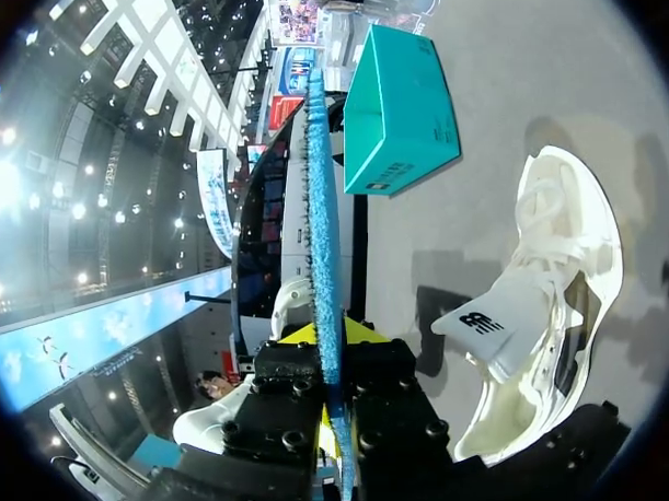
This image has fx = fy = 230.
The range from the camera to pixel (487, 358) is 8.3 cm.
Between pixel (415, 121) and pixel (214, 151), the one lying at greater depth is pixel (214, 151).
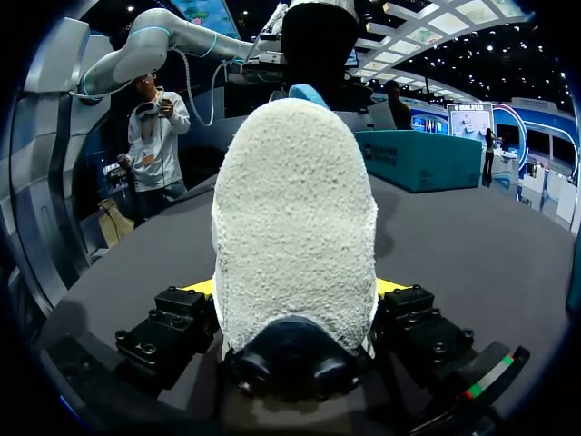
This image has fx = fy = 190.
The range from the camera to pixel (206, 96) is 215.3 cm.
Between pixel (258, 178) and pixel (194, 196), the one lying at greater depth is pixel (194, 196).
